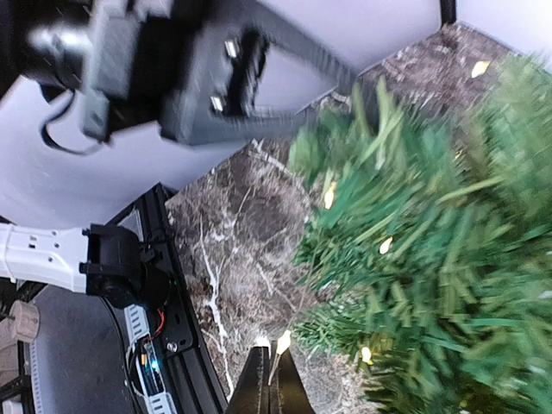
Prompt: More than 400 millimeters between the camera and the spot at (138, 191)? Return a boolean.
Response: true

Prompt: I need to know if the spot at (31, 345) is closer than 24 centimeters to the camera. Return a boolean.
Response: false

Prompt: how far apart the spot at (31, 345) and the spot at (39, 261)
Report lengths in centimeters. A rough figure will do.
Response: 47 centimeters

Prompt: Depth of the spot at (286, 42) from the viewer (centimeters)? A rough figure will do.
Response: 9 centimeters

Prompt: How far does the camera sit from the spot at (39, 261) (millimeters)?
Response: 248 millimeters

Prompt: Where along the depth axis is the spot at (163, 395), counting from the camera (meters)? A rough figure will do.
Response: 0.33 meters

